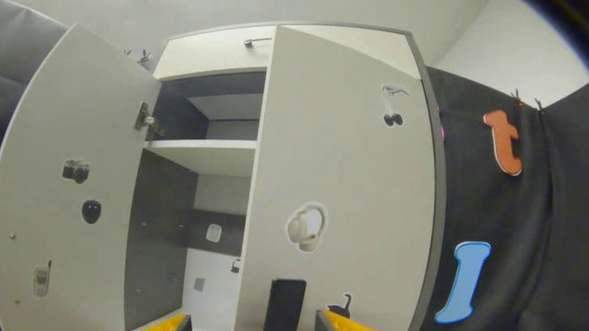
Query: Is pixel (115, 150) further back in the scene than pixel (376, 252)?
Result: yes
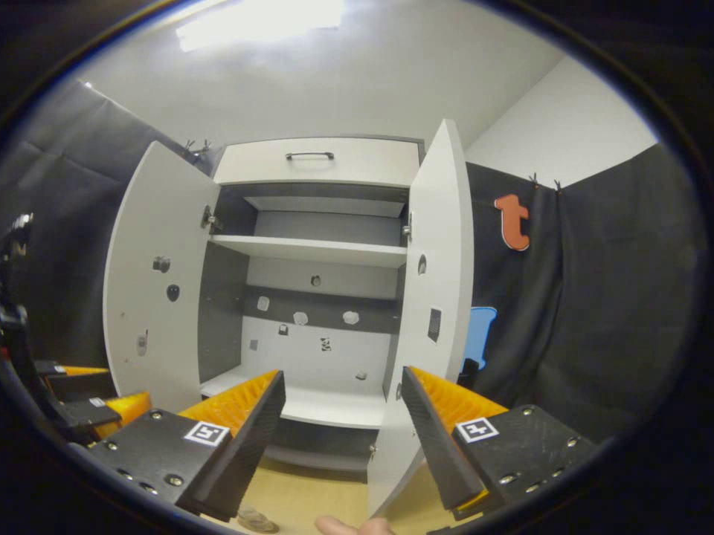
Query: Is pixel (296, 254) further back in the scene than pixel (158, 231)?
Result: yes
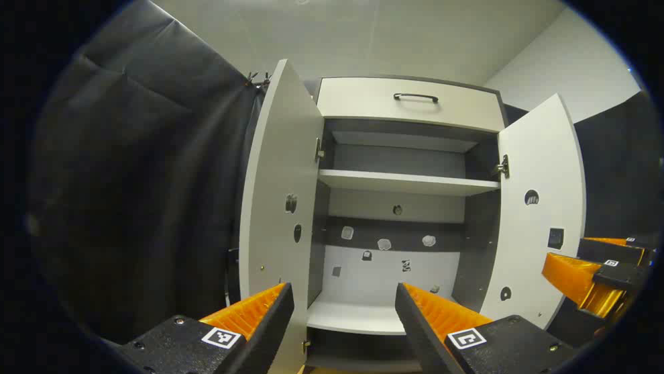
Query: Is pixel (280, 111) further back in the scene than pixel (371, 304)?
Result: no
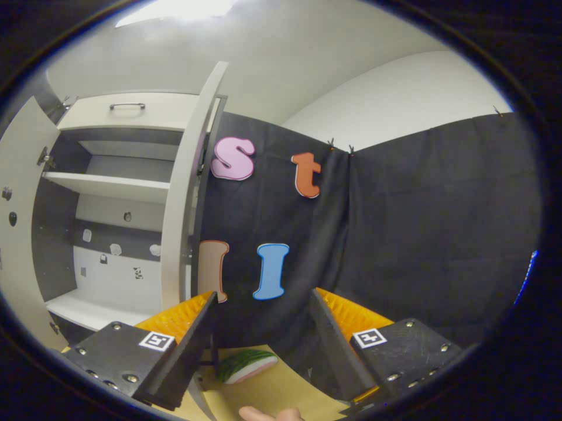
Query: Is pixel (243, 109) further back in the scene than pixel (236, 183)?
Result: yes
